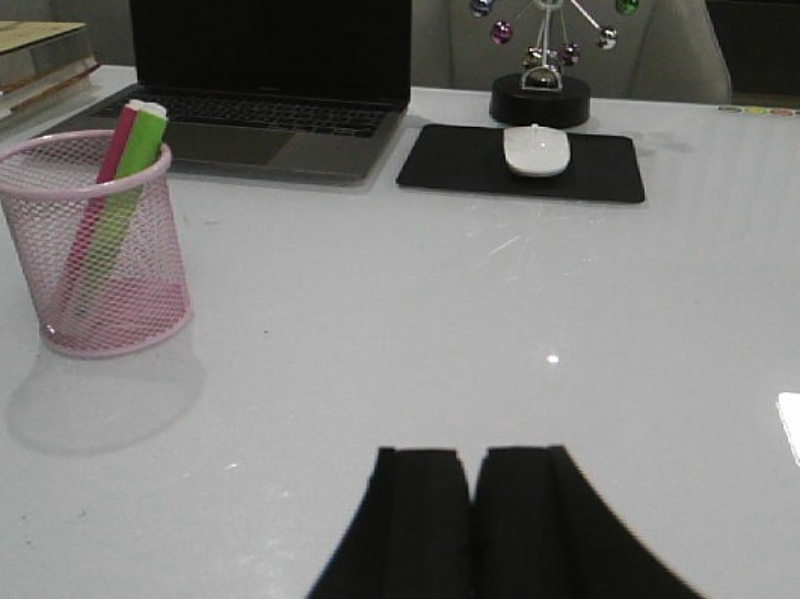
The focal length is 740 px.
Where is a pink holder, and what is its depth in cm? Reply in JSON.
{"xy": [97, 246], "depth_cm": 37.9}
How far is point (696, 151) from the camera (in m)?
0.715
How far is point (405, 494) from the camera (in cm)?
10.5
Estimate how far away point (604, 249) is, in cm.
53.6
